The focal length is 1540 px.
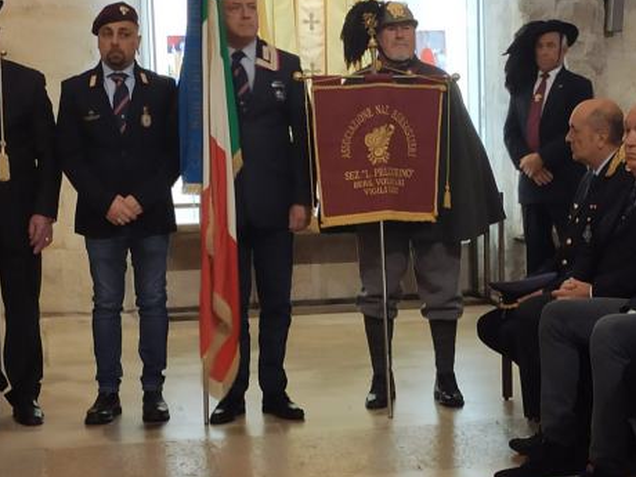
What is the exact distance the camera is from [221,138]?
5970mm

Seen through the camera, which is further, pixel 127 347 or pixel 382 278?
pixel 127 347

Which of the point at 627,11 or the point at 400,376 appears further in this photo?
the point at 627,11

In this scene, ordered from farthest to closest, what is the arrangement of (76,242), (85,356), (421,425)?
(76,242) → (85,356) → (421,425)

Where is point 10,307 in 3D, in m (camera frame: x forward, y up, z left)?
(6.23, -0.28, 1.22)

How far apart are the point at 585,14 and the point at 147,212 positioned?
4390 millimetres

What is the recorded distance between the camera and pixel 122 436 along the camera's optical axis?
6006mm

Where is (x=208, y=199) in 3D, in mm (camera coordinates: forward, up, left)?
(5977, 148, 421)

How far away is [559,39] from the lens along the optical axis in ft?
24.9

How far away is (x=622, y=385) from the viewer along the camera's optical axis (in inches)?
185

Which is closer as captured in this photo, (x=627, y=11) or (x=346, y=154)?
(x=346, y=154)

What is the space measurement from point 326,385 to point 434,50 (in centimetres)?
344

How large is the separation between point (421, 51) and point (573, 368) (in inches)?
196

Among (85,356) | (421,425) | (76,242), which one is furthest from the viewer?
(76,242)

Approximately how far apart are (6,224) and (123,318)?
3.29 meters

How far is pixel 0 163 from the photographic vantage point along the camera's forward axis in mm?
6011

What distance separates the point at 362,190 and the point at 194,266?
3650 millimetres

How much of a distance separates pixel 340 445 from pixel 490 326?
0.74m

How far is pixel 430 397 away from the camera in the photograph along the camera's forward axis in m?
6.62

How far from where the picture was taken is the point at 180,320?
9.44m

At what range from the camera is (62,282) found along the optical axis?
9578 millimetres

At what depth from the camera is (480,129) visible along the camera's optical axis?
9.90 meters

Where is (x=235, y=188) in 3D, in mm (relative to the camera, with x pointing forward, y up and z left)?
(6172, 197, 325)
